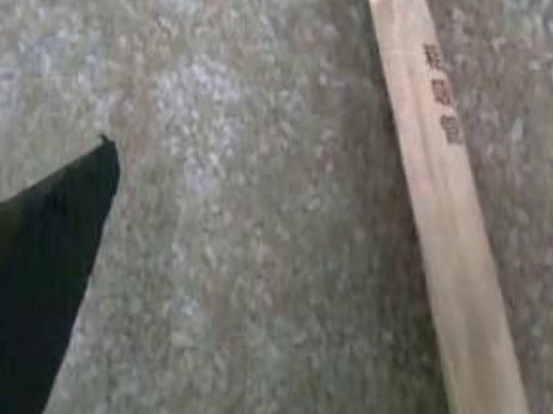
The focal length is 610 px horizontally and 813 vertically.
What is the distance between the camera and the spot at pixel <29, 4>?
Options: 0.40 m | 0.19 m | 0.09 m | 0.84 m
0.19 m
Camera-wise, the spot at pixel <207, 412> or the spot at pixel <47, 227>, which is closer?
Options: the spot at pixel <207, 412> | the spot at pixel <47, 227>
the spot at pixel <47, 227>
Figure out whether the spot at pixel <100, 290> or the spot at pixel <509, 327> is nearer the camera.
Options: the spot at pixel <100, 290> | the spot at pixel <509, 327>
the spot at pixel <509, 327>
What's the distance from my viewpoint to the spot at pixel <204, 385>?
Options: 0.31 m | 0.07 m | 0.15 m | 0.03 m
0.15 m
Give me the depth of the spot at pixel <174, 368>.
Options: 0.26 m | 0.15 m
0.15 m
